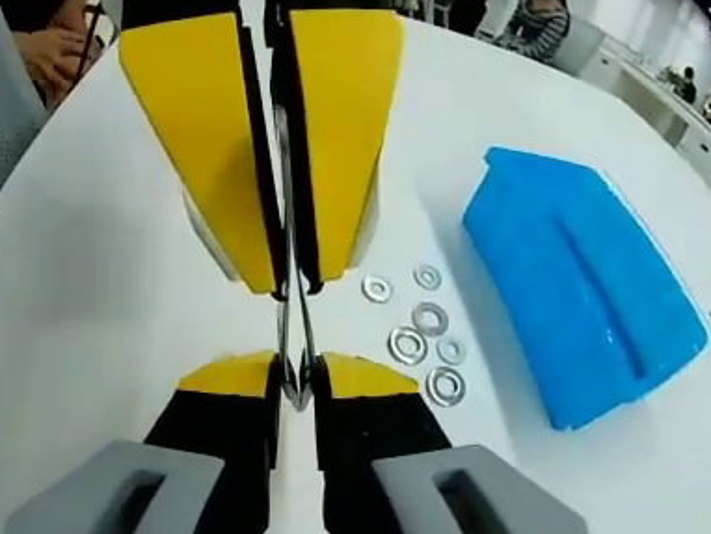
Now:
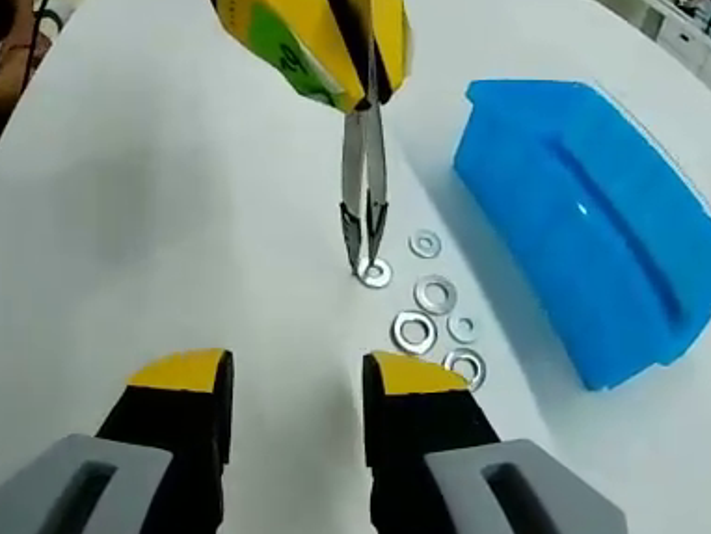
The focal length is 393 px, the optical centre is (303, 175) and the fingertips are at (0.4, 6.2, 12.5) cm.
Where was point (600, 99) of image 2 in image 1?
[602, 184]
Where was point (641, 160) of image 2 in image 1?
[631, 242]
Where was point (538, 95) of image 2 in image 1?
[547, 170]
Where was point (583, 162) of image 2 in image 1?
[578, 238]
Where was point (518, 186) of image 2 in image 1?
[516, 245]
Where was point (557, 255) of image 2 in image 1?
[541, 305]
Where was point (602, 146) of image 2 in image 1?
[597, 224]
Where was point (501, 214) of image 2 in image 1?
[498, 265]
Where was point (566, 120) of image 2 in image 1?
[568, 196]
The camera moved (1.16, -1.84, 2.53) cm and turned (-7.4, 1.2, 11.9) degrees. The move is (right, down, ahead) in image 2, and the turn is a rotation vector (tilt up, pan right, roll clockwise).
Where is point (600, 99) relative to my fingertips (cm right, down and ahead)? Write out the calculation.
Match in image 1: (602, 184)
Lens distortion: too large to triangulate
Estimated depth ≈ 20.7 cm
Right of the camera ≈ 20.0 cm
Down from the camera ≈ -5.2 cm
Offset = (right, down, depth) - fingertips = (20.0, -5.2, 20.7) - (0.4, 6.2, 12.5) = (19.6, -11.4, 8.2) cm
Would closing now pinch that exact spot? no
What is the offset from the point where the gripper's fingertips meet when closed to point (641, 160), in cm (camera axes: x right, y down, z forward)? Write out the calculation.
Match in image 1: (631, 242)
Lens distortion: too large to triangulate
Estimated depth ≈ 17.9 cm
Right of the camera ≈ 21.2 cm
Down from the camera ≈ -0.9 cm
Offset = (right, down, depth) - fingertips = (21.2, -0.9, 17.9) - (0.4, 6.2, 12.5) = (20.8, -7.1, 5.4) cm
Would closing now pinch that exact spot? no
